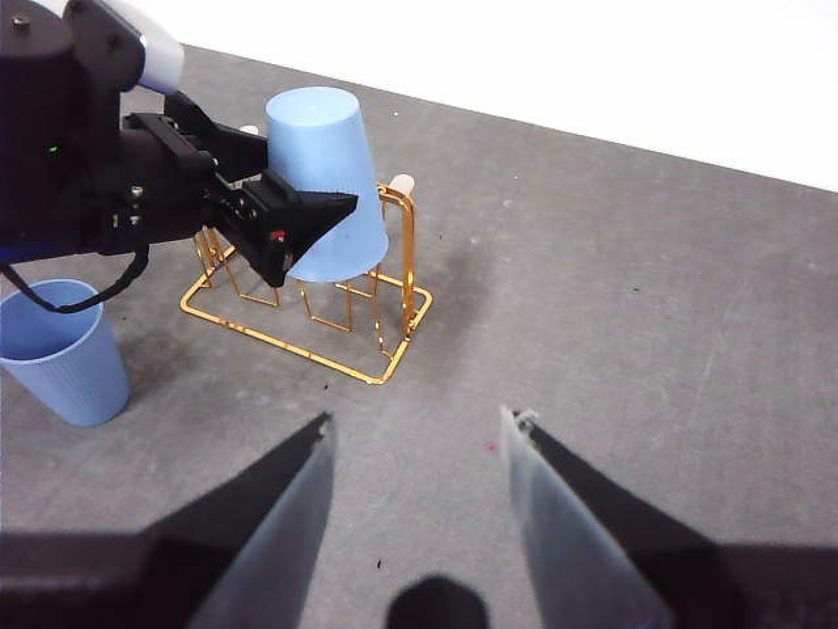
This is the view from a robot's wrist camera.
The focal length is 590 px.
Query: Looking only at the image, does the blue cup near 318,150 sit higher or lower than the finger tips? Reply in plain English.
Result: In the image, the blue cup near 318,150 appears higher than the finger tips.
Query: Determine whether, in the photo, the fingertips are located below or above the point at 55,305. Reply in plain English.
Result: In the photo, the fingertips are below the point at 55,305.
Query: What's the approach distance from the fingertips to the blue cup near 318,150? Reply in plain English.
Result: In the pointing direction, the distance still to close between the jaws and the blue cup near 318,150 is 25cm.
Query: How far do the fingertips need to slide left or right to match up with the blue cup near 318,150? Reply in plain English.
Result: The left/right gap between the gripper fingers and the blue cup near 318,150 measures 6cm left.
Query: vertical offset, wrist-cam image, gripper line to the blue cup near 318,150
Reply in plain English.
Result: To line the gripper up with the blue cup near 318,150 in its own frame, it must move 4cm up.
